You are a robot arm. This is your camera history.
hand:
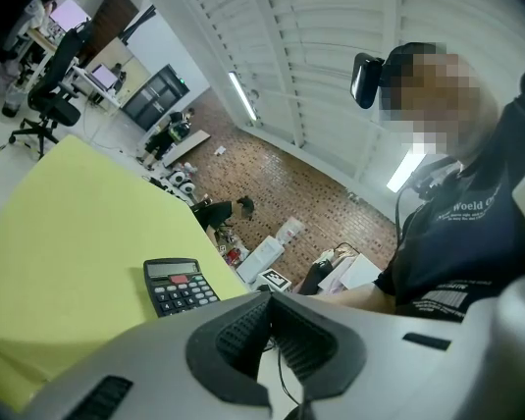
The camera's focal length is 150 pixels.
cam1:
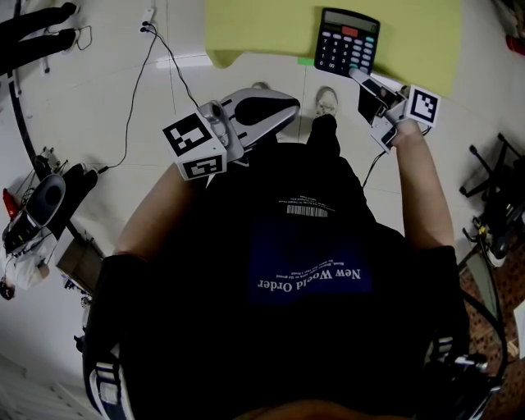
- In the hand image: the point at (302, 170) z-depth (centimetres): 302
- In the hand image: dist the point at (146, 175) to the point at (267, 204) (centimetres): 250
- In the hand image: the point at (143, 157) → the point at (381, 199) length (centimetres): 482
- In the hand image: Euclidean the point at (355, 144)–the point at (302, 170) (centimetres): 115
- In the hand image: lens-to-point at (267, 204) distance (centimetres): 300
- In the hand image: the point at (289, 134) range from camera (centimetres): 350
